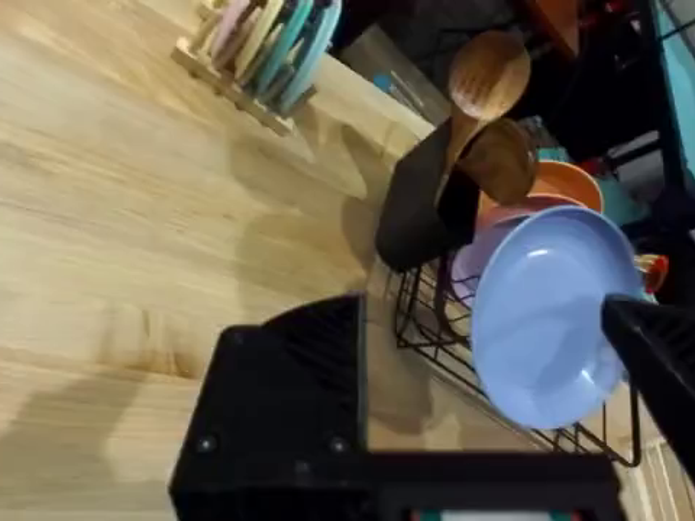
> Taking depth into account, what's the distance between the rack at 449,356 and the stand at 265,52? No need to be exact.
Approximately 15 inches.
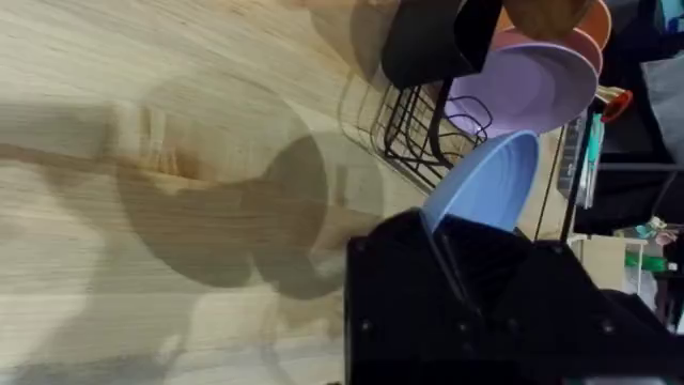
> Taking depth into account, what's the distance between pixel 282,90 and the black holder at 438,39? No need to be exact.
Approximately 6 inches.
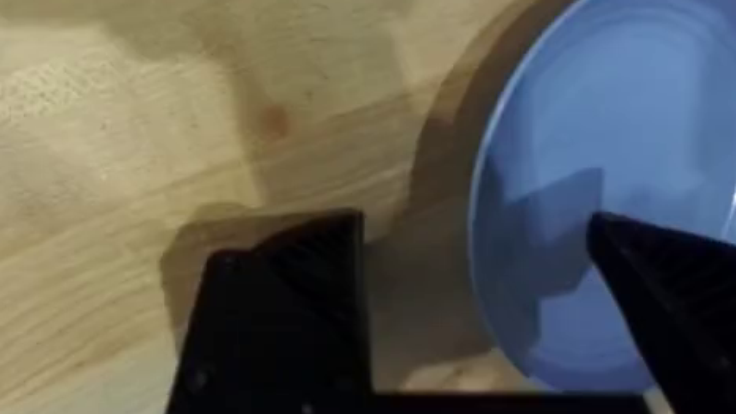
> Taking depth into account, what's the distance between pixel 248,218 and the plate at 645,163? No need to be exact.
Approximately 7 inches.
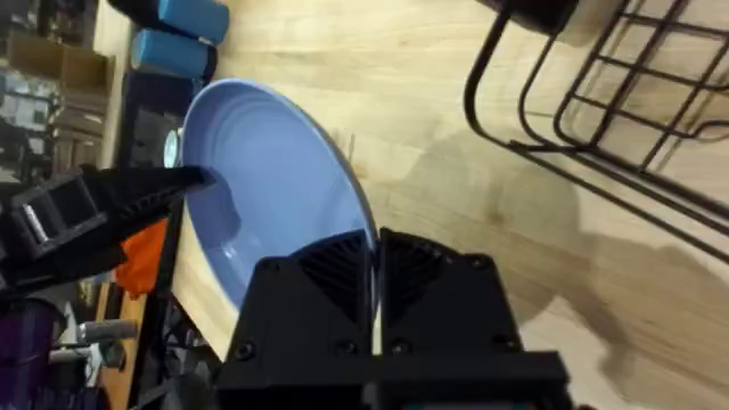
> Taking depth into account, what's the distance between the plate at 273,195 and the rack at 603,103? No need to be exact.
Approximately 9 inches.
